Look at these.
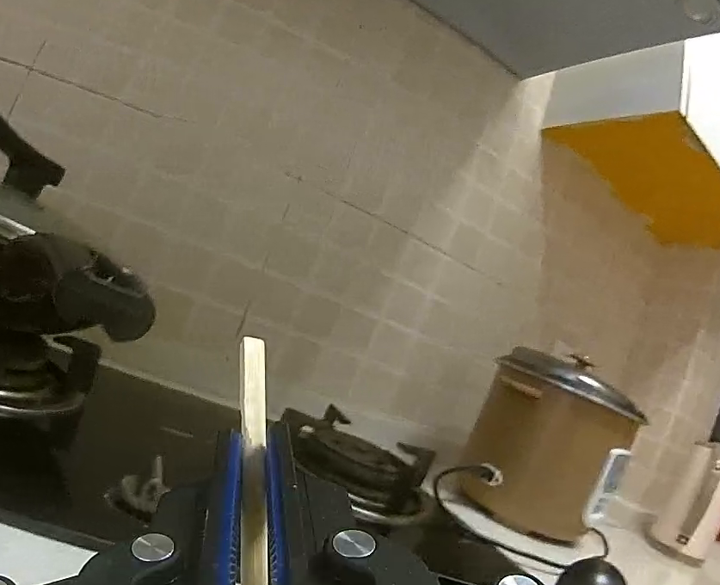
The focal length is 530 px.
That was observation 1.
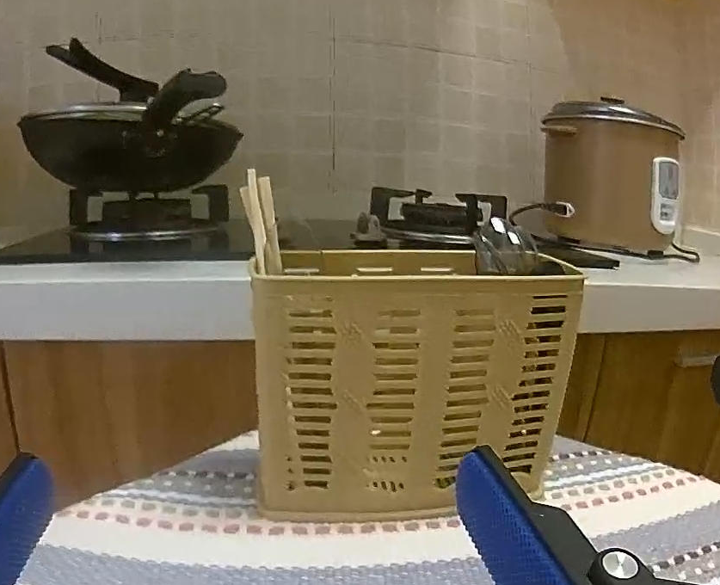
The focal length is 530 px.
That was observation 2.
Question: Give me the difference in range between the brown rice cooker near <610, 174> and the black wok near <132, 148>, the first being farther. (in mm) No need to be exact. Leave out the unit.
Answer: 250

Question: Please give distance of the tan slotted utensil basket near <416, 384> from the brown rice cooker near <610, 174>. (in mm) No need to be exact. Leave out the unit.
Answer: 692

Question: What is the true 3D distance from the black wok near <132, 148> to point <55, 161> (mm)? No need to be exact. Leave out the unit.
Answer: 118

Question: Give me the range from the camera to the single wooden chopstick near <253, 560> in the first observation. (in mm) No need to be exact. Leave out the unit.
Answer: 117

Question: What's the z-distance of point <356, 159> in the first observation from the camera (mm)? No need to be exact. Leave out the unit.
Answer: 854

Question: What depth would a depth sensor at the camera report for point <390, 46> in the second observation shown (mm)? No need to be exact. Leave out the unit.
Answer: 979

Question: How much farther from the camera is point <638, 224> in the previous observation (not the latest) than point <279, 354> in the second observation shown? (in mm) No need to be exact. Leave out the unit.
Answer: 949

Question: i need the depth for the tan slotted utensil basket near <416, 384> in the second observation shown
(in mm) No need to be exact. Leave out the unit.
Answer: 275

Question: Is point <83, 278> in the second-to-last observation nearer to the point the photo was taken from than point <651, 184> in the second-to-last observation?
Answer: yes

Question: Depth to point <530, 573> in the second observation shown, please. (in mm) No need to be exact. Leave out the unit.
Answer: 79

